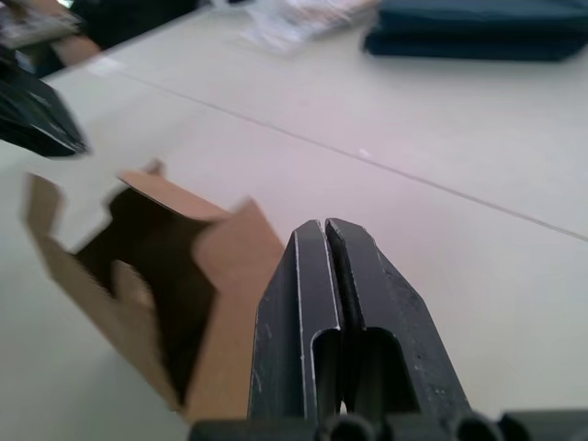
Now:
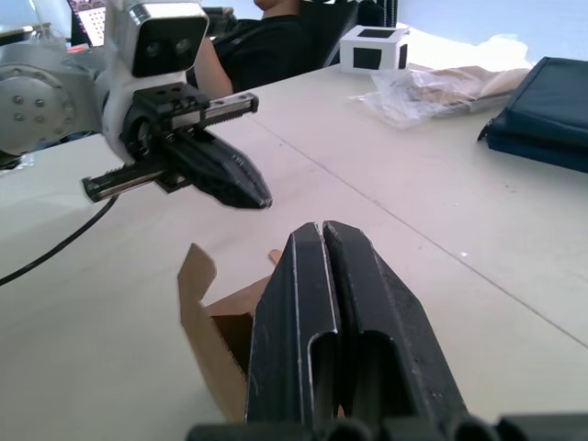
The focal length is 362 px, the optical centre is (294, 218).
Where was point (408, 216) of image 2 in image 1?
[306, 132]
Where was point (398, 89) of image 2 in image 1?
[276, 17]
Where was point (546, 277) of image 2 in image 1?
[440, 154]
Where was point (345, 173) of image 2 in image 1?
[237, 107]
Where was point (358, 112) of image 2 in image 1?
[241, 48]
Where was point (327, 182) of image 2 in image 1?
[220, 119]
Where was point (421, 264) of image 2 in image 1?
[326, 171]
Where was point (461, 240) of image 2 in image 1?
[360, 141]
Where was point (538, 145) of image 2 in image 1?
[415, 42]
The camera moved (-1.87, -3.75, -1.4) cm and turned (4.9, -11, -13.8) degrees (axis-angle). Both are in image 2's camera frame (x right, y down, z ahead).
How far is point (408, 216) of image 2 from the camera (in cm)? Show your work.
Match in image 1: (306, 132)
Lens distortion: small
With the camera's turn undone = (306, 132) rotated by (-4.9, 11, 13.8) degrees = (392, 176)
Disparity in y = 176 - 216 = -40 px
Pixels from centre = 176 - 218 = -42 px
Depth = (focal length * move down - pixels from centre * move ahead) / disparity = (362 * (-3.75) - (-42) * (-1.4)) / (-40) = (-1357.5 - 58.8) / (-40) = -1416.3 / (-40) = 35.4 cm
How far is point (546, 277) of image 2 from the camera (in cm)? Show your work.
Match in image 1: (440, 154)
Lens distortion: small
With the camera's turn undone = (440, 154) rotated by (-4.9, 11, 13.8) degrees = (535, 229)
Disparity in y = 229 - 277 = -48 px
Pixels from centre = 229 - 218 = 11 px
Depth = (focal length * move down - pixels from centre * move ahead) / disparity = (362 * (-3.75) - 11 * (-1.4)) / (-48) = (-1357.5 - (-15.4)) / (-48) = -1342.1 / (-48) = 28.0 cm
